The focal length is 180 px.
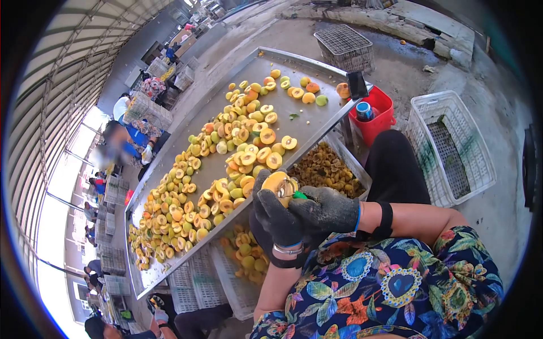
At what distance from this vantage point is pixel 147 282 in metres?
0.902

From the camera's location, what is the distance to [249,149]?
802 millimetres

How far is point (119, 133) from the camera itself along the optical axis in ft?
4.659

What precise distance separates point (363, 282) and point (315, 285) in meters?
0.089

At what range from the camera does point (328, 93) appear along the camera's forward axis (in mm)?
806

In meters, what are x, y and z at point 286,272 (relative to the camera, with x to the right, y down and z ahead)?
(0.029, 0.212, 0.309)

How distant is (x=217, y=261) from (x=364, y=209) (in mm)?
855

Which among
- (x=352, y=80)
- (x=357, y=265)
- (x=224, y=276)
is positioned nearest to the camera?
(x=357, y=265)

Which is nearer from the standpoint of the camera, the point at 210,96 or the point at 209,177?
the point at 209,177

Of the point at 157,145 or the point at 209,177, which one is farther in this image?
the point at 157,145

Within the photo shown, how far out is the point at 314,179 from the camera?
97.8cm

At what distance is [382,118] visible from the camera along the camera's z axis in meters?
0.765

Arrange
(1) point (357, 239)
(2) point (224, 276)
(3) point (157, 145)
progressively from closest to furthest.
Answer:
1. (1) point (357, 239)
2. (2) point (224, 276)
3. (3) point (157, 145)

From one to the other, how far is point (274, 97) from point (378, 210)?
0.880m

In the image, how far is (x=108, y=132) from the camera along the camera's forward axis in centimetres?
138.0

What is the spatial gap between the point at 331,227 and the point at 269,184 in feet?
0.436

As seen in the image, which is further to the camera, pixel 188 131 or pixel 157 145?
pixel 157 145

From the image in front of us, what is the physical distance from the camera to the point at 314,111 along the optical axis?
30.96 inches

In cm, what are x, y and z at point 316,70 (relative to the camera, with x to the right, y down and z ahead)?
(26.0, -58.2, 89.9)

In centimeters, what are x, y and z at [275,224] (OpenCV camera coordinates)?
(0.6, 10.0, 29.7)

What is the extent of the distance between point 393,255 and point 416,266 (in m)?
0.053

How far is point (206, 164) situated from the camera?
998 mm

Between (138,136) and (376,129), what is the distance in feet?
6.442
